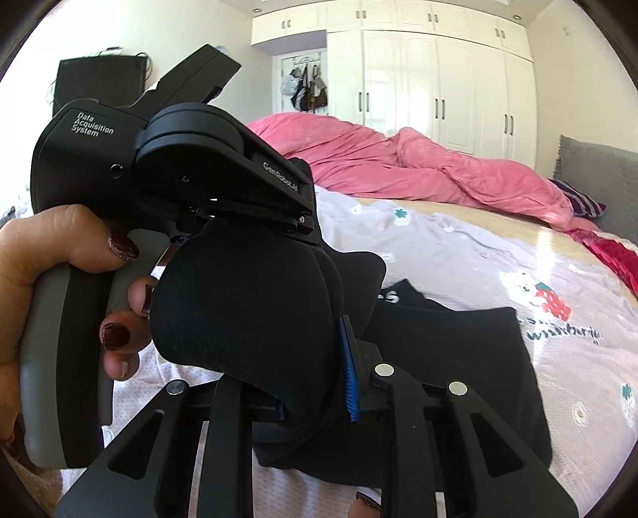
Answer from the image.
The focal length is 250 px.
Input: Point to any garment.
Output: (459, 351)
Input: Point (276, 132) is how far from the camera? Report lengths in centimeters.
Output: About 85.0 centimetres.
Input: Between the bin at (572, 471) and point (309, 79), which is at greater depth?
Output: I can't find the bin in this picture.
